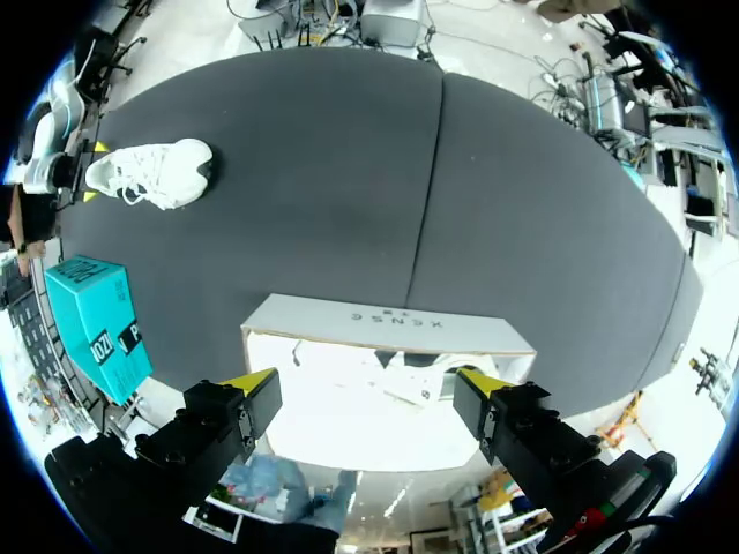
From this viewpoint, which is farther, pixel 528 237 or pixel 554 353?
pixel 554 353

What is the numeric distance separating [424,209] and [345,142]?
0.137 meters

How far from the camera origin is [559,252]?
321 millimetres

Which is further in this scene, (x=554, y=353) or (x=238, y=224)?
(x=554, y=353)

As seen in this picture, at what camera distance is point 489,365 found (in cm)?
27.2

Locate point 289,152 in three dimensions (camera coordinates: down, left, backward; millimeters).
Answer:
(-174, 108, -281)

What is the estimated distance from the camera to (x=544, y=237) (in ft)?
1.030

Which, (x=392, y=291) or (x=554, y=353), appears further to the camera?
(x=554, y=353)

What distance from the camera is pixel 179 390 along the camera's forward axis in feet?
1.410

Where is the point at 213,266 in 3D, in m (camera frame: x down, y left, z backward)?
(-0.027, 0.249, -0.329)

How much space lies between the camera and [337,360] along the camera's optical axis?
10.48 inches

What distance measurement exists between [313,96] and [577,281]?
53.9cm

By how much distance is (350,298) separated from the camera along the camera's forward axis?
0.345 metres

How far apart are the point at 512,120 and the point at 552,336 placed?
1.295ft

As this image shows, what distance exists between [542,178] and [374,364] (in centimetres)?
37.1

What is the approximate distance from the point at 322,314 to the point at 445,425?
244 millimetres

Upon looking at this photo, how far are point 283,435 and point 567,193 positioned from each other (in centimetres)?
61.6

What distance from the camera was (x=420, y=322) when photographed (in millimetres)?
322

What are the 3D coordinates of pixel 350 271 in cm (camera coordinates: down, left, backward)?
(-1.5, 2.7, -33.3)

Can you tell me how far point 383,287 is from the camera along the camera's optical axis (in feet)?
1.116

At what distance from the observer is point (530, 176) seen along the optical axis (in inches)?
11.22
